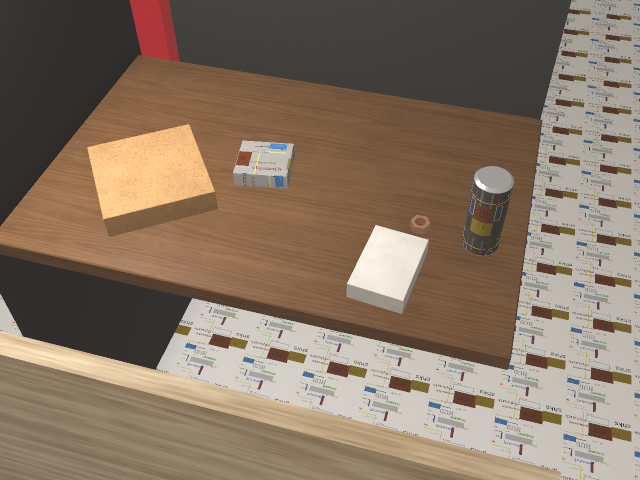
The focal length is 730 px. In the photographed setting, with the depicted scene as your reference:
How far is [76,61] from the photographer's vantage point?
4.028 ft

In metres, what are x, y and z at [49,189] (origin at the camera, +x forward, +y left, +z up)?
(1.172, 0.434, 0.081)

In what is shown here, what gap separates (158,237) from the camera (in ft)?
3.599

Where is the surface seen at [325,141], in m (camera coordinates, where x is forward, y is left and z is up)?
(1.244, -0.009, 0.168)

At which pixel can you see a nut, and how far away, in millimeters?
(422, 221), 1104 millimeters

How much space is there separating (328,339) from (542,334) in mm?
554

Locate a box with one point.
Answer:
(387, 269)

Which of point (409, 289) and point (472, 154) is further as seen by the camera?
point (472, 154)

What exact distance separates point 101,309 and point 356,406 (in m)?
0.649

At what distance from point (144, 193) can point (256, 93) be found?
0.341 m

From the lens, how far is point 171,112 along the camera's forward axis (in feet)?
4.279

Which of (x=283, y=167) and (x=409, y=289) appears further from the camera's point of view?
(x=283, y=167)

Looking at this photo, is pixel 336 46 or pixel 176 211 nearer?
pixel 176 211

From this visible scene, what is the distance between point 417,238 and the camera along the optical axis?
3.437 feet

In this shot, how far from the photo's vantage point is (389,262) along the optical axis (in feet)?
3.338

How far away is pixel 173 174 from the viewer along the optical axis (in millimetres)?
1133

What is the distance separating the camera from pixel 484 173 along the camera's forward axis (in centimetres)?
98.6

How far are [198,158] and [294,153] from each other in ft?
0.525

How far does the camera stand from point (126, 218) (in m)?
1.084
